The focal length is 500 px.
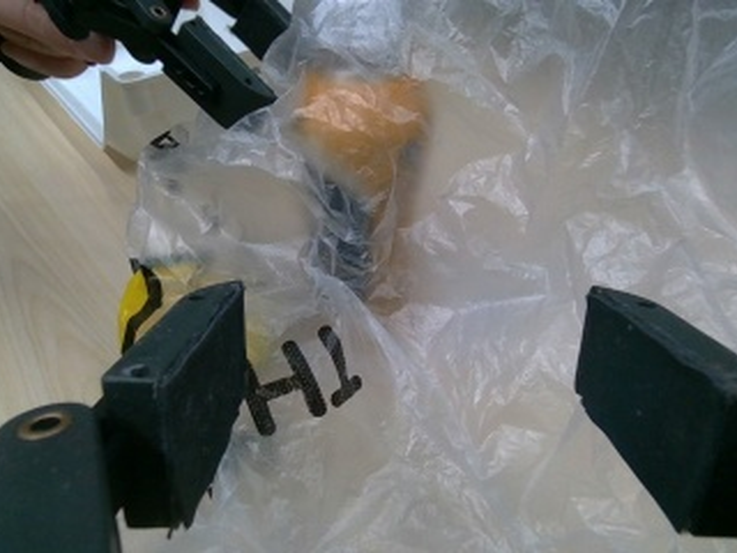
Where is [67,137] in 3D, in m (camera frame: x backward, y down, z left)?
(-0.429, -0.121, 0.261)

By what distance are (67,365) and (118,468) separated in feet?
0.74

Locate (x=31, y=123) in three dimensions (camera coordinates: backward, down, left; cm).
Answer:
(-44.8, -13.9, 30.6)

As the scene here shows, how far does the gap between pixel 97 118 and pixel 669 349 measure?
49.8cm

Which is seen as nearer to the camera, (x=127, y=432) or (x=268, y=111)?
(x=127, y=432)

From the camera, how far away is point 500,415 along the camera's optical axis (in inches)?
8.90

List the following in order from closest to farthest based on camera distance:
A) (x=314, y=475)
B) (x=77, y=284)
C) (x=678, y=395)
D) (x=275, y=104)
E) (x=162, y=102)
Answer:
(x=678, y=395)
(x=275, y=104)
(x=314, y=475)
(x=77, y=284)
(x=162, y=102)

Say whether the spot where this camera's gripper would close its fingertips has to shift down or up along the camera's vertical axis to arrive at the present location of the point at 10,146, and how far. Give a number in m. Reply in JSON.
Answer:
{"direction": "up", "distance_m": 0.117}

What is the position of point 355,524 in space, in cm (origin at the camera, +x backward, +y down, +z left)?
(-19.7, 9.8, 0.5)

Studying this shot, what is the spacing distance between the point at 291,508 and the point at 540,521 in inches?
3.90

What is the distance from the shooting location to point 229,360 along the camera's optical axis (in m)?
0.09

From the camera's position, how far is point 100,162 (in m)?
0.40

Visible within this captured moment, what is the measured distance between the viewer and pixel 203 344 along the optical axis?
0.08m

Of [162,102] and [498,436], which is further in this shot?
[162,102]

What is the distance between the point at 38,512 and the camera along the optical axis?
0.05m

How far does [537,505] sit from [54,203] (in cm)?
36.4

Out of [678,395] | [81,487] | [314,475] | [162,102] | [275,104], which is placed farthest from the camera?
[162,102]

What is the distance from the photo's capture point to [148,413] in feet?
0.21

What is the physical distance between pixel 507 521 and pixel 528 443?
3.5 cm

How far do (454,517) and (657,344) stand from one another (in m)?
0.15

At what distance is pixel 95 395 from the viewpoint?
24.0cm

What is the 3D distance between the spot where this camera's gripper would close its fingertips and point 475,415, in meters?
0.13

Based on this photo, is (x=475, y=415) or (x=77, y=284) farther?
(x=77, y=284)

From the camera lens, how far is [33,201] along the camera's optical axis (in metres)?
0.36

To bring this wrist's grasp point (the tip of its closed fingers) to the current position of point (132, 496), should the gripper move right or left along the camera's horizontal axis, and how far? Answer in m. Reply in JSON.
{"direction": "left", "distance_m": 0.039}

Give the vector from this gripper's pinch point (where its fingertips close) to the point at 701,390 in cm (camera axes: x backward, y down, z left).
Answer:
(4.2, 1.0, -3.9)

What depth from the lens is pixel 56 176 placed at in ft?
1.26
